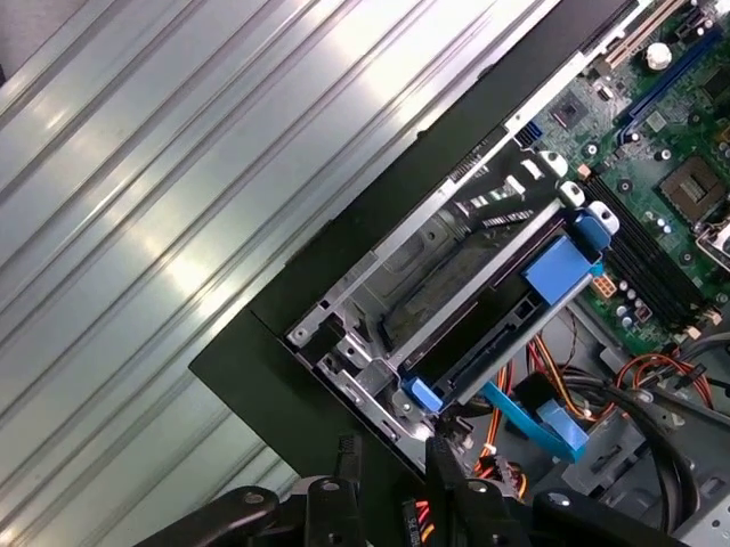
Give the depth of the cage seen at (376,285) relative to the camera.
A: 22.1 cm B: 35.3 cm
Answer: B: 35.3 cm
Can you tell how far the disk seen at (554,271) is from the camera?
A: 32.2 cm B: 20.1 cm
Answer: B: 20.1 cm
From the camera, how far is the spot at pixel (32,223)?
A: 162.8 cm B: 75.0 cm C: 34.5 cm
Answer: C: 34.5 cm
